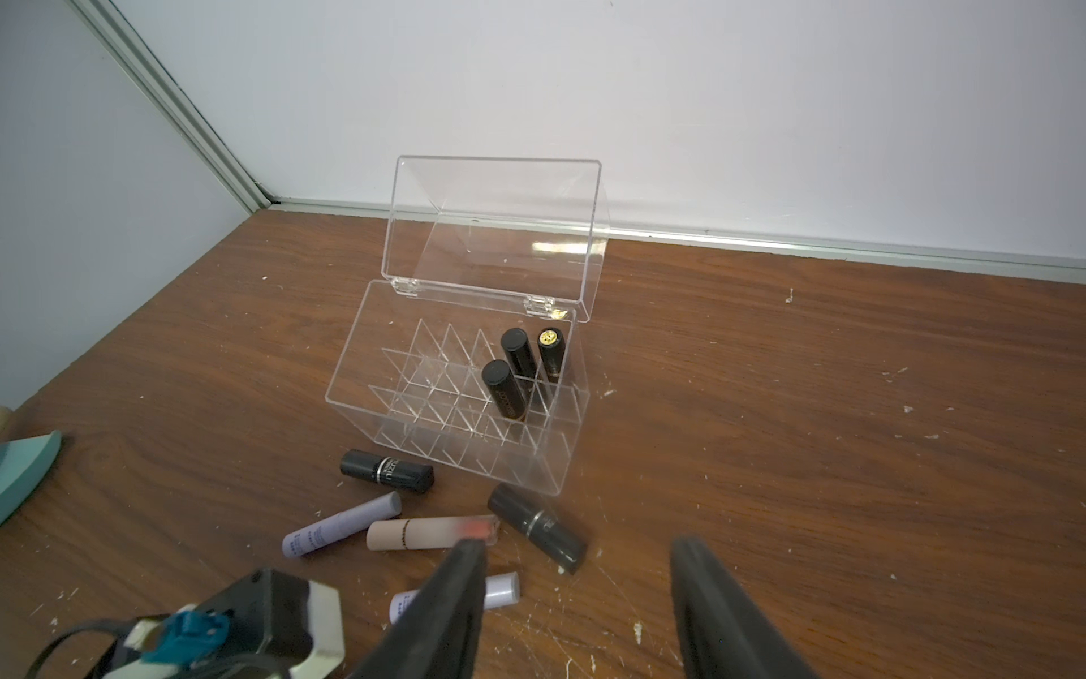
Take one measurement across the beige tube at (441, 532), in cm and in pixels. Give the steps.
True size ≈ 9.7 cm
Edges: (367, 536), (497, 530)
Size in pixels = sqrt((497 - 367)^2 + (536 - 530)^2) = 130 px
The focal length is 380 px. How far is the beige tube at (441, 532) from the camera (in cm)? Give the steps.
Depth = focal length * true size / size in pixels = 380 * 9.7 / 130 = 28.4 cm
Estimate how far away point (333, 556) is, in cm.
29.1
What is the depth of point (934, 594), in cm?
22.7
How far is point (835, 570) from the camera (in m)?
0.241
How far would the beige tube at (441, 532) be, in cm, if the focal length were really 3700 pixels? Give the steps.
Depth = focal length * true size / size in pixels = 3700 * 9.7 / 130 = 276.1 cm
